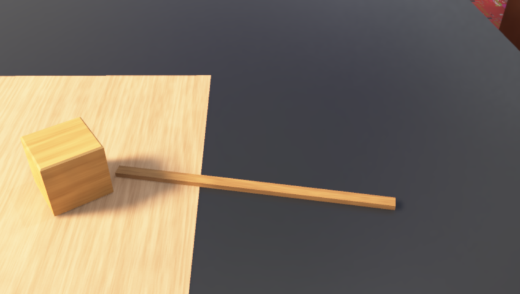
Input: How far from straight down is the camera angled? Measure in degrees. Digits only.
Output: 51
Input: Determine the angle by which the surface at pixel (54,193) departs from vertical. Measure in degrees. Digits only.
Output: 0
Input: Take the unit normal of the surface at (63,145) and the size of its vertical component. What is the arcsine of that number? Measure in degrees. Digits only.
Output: 90
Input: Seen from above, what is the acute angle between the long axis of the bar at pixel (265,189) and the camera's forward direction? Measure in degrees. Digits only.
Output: 81
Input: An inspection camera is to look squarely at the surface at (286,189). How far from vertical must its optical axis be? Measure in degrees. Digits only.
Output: 1
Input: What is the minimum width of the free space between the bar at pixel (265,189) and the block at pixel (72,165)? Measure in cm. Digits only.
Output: 0.9
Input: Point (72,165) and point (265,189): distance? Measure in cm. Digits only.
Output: 13.9
